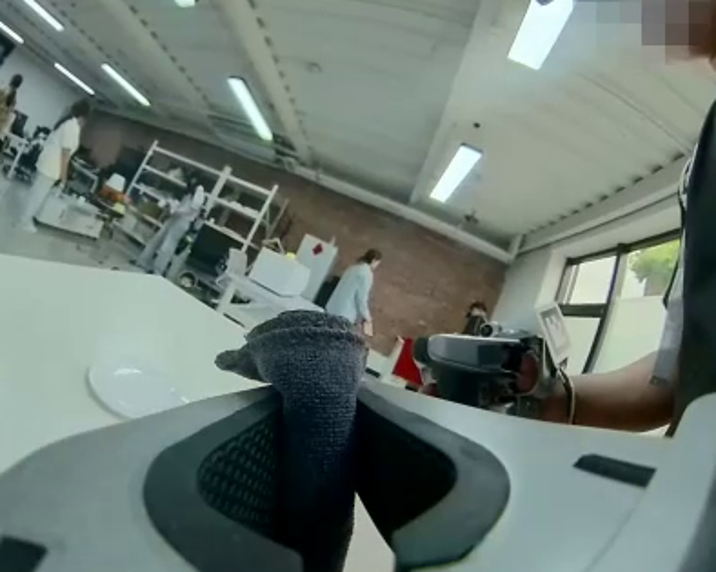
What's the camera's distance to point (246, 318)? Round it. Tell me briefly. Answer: The depth is 1.9 meters.
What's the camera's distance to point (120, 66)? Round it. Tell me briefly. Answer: The depth is 3.1 meters.
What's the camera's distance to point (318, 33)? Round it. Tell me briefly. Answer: The depth is 1.9 meters.
